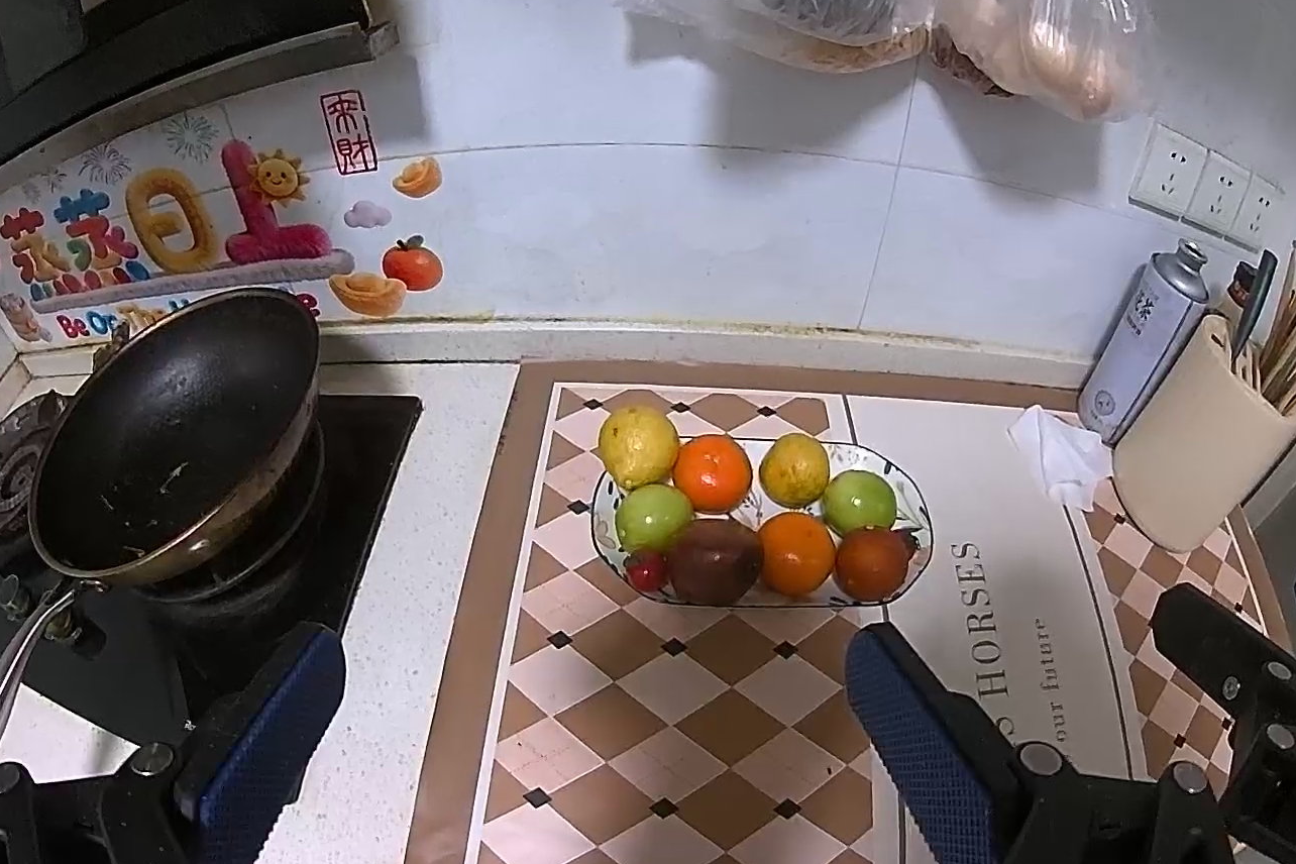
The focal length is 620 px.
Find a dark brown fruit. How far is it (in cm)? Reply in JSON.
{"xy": [717, 561], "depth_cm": 39.0}
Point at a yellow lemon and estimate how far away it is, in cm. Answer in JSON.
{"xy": [636, 445], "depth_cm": 45.3}
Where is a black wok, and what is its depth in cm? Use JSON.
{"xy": [175, 433], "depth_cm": 50.0}
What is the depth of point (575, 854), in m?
0.33
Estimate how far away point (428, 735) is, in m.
0.39
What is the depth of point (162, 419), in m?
0.50
